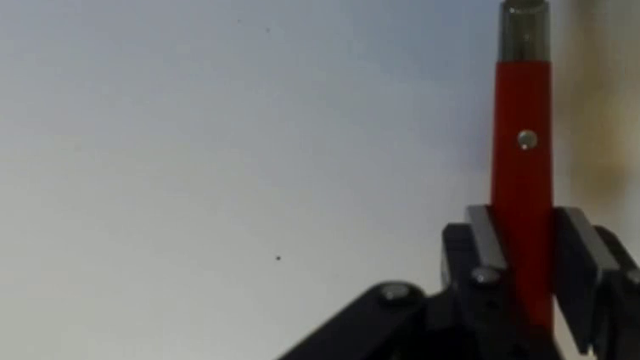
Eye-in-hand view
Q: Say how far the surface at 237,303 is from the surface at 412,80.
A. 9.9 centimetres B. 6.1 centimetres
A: A
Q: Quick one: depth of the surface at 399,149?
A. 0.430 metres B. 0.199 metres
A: B
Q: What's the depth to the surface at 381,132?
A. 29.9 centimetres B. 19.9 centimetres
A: B
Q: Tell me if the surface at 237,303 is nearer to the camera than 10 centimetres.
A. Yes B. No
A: B
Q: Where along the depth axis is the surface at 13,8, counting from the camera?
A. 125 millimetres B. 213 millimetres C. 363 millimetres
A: B
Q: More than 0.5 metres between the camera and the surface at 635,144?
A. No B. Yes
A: A
